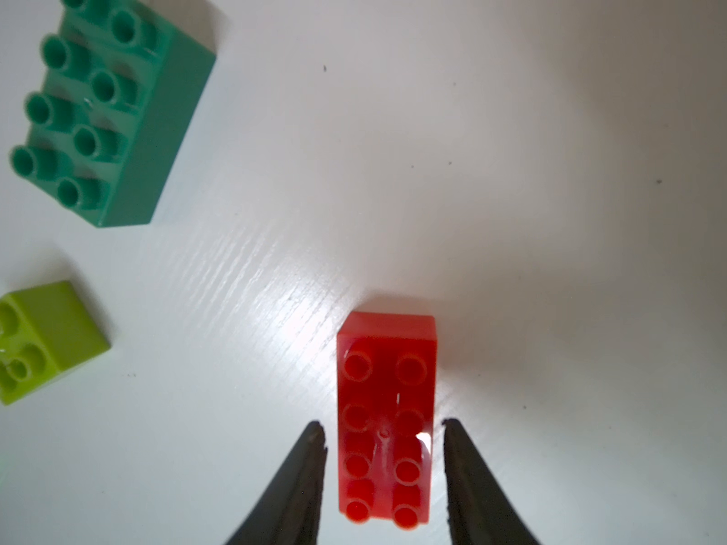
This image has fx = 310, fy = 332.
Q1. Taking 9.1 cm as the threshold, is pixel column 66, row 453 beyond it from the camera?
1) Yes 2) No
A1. 1

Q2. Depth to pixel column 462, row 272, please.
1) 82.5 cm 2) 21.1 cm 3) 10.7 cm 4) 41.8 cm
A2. 3

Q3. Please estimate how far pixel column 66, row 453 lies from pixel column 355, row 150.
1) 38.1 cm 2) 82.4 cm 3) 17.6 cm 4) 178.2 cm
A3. 3

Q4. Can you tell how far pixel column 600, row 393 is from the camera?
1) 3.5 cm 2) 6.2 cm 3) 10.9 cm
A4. 3

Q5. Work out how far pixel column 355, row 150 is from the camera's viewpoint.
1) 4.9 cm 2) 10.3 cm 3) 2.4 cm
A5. 2

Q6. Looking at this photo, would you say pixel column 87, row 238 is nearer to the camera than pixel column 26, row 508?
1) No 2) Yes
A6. 2

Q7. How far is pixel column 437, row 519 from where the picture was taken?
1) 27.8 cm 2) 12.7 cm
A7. 2

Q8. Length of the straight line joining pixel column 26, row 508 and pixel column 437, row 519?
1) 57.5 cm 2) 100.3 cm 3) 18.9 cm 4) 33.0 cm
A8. 3

